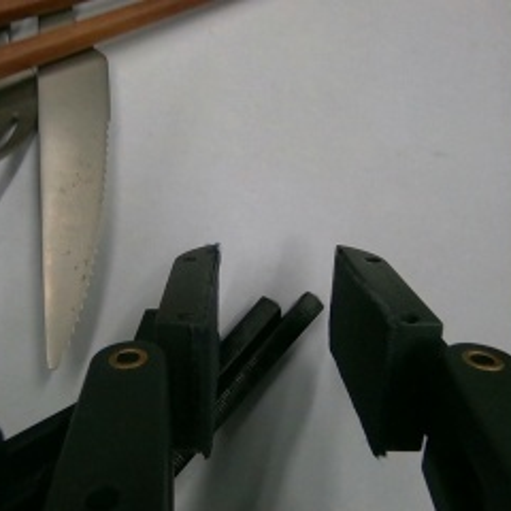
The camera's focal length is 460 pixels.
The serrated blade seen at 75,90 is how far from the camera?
5.4 in
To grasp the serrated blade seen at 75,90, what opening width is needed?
0.6 in
